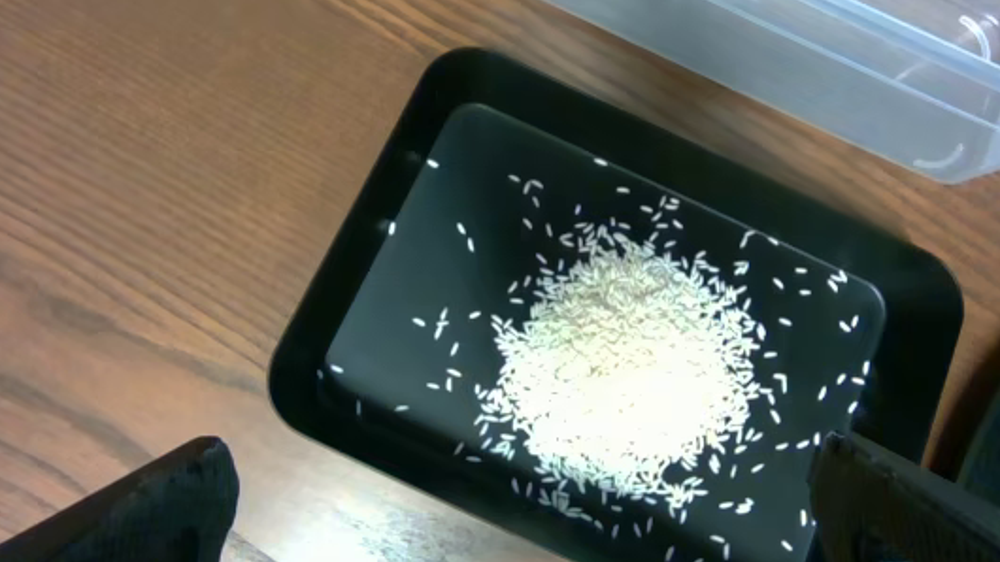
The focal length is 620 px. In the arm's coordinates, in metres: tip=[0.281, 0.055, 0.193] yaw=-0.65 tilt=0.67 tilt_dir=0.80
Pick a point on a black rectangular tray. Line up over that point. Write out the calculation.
Black rectangular tray: pixel (489, 108)
Spot straight below the gripper: (481, 409)
Error right in the image: about -0.001 m
Error up in the image: about 0.150 m
Image right, in the arm's axes = (cos(yaw), sin(yaw)) = (cos(-0.65), sin(-0.65)) = (0.796, -0.605)
Image up, in the arm's axes = (-sin(yaw), cos(yaw)) = (0.605, 0.796)
Move = error right * image right + error up * image up = -0.001 * (0.796, -0.605) + 0.150 * (0.605, 0.796) = (0.090, 0.120) m
Target = tip + move = (0.281, 0.055) + (0.090, 0.120) = (0.371, 0.175) m
Length of the move = sqrt(0.090^2 + 0.120^2) = 0.150 m
Already lined up (within 0.02 m)? 0.150 >= 0.02, so no
